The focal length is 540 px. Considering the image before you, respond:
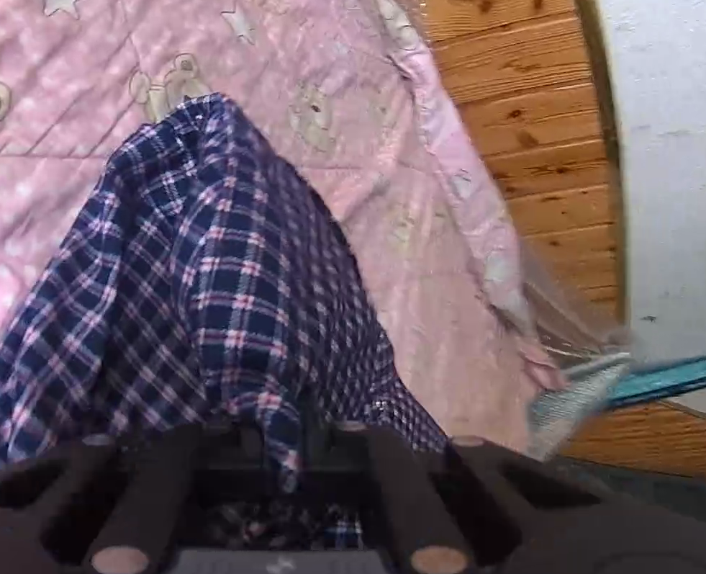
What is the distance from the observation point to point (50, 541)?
5.8cm

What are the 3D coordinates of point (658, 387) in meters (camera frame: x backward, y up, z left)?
(-1.115, -0.234, -0.730)

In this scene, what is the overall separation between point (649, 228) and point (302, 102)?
635 millimetres

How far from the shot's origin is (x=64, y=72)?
0.171 m

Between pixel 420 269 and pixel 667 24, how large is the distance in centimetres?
39.3

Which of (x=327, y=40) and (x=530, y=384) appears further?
(x=530, y=384)

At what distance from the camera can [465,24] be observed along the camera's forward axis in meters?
0.482

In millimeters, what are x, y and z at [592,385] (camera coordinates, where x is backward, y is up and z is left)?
(-1010, -197, -491)

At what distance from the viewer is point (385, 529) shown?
0.232 feet

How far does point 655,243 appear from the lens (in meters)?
0.765

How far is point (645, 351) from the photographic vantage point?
3.487ft

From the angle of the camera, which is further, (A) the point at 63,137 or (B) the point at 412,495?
(A) the point at 63,137

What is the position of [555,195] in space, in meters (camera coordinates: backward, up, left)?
(-0.679, 0.119, -0.273)

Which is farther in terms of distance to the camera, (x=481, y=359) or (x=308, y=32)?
(x=481, y=359)

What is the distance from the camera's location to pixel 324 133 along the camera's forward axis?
1.181 ft

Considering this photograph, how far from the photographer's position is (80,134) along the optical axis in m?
0.178

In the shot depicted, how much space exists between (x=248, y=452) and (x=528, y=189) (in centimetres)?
64.7

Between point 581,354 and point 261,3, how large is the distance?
91.9 centimetres

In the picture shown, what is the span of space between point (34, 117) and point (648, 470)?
245.6 cm

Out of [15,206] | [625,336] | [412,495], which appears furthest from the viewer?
[625,336]

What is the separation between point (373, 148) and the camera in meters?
0.434

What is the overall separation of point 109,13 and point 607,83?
51.8 centimetres

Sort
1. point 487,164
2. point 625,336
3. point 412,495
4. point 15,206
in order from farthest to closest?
point 625,336 > point 487,164 > point 15,206 > point 412,495
